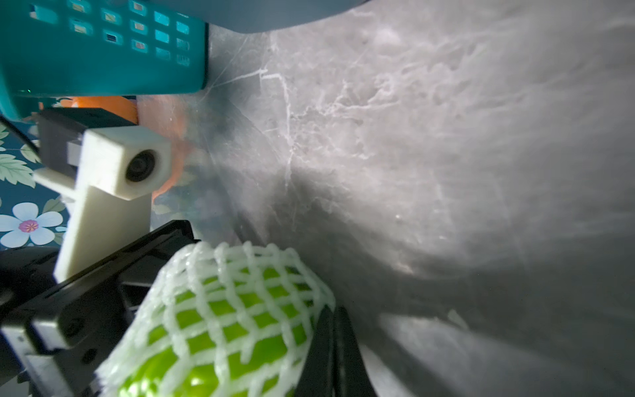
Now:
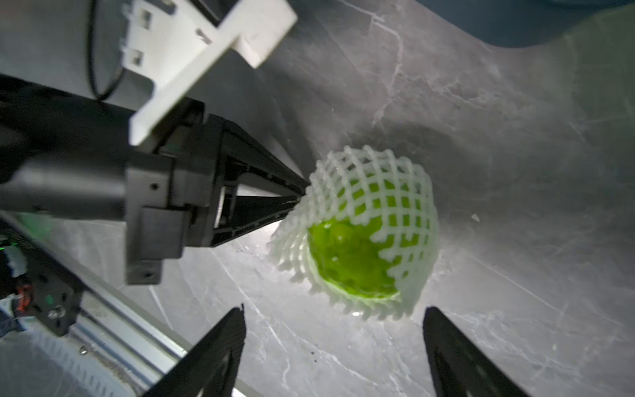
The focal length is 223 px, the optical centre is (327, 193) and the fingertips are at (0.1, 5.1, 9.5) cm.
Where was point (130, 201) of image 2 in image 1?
[16, 351]
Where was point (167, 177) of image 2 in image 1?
[24, 330]
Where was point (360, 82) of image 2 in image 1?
[267, 145]
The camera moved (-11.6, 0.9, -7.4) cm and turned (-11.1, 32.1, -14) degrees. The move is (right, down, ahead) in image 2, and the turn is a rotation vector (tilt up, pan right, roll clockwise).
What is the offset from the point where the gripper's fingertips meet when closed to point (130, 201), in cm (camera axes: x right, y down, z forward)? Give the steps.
Same point in image 1: (16, 351)
Lens distortion: small
Without the rotation = (16, 351) rotated by (11.1, -32.1, 14) degrees = (-2399, 465)
Parallax in x = -2399 − 130 = -2529 px
Pixels from centre = -2399 − 327 = -2726 px
Depth = (focal length × move right − pixels from centre × move ahead) / parallax = (223 × (-11.6) − (-2726) × (-7.4)) / (-2529) = (-2586.8 − 20172.4) / (-2529) = -22759.2 / (-2529) = 9.0 cm
Right of the camera = (x − centre x) × depth / focal length = (130 − 327) × 9.0 / 223 = -8.0 cm
Down from the camera = (y − centre y) × depth / focal length = (201 − 193) × 9.0 / 223 = 0.3 cm
Offset = (right, down, depth) − fingertips = (-8.0, 0.3, 9.0) − (0.1, 5.1, 9.5) = (-8.1, -4.8, -0.5) cm
Between the fingers? no
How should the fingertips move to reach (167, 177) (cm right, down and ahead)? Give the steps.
Same point in image 1: (24, 330)
Lens distortion: small
Without the rotation = (24, 330) rotated by (11.1, -32.1, 14) degrees = (-2171, 333)
Parallax in x = -2171 − 167 = -2338 px
Pixels from centre = -2171 − 327 = -2498 px
Depth = (focal length × move right − pixels from centre × move ahead) / parallax = (223 × (-11.6) − (-2498) × (-7.4)) / (-2338) = (-2586.8 − 18485.2) / (-2338) = -21072 / (-2338) = 9.0 cm
Right of the camera = (x − centre x) × depth / focal length = (167 − 327) × 9.0 / 223 = -6.5 cm
Down from the camera = (y − centre y) × depth / focal length = (177 − 193) × 9.0 / 223 = -0.6 cm
Offset = (right, down, depth) − fingertips = (-6.5, -0.6, 9.0) − (0.1, 5.1, 9.5) = (-6.6, -5.7, -0.5) cm
Between the fingers? no
